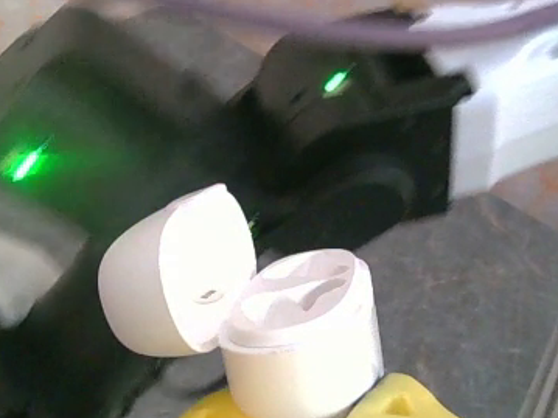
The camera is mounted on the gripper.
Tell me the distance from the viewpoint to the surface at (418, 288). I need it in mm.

636 millimetres

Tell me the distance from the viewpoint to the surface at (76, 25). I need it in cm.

19.0 centimetres

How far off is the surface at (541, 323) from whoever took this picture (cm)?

64.0 centimetres

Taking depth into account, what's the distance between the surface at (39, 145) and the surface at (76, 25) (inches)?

1.5 inches

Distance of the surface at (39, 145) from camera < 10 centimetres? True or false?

false

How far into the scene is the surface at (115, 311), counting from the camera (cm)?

8.7 centimetres

